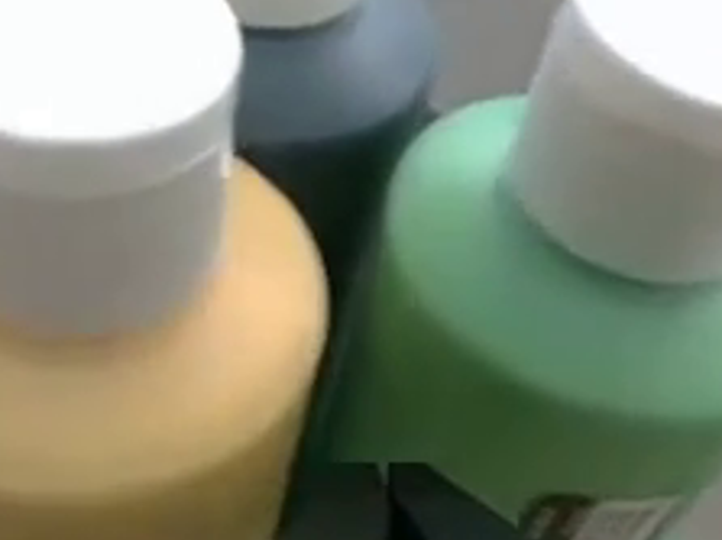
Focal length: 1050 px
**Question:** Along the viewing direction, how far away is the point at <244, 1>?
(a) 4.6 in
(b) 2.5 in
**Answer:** a

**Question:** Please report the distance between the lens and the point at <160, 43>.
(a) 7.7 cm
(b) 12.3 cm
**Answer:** a

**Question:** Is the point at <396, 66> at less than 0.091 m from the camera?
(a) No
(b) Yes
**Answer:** a

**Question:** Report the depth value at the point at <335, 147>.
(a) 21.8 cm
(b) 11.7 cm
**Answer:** b

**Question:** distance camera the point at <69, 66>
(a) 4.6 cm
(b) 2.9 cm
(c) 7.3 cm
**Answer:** c

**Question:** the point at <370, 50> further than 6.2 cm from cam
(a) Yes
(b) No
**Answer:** a

